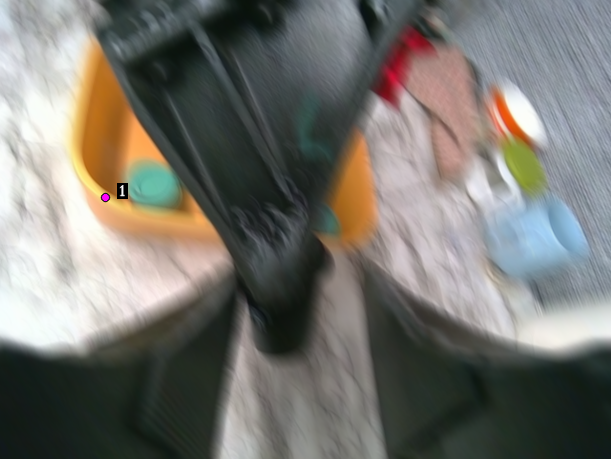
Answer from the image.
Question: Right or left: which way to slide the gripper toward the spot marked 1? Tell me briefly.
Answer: Should be left.

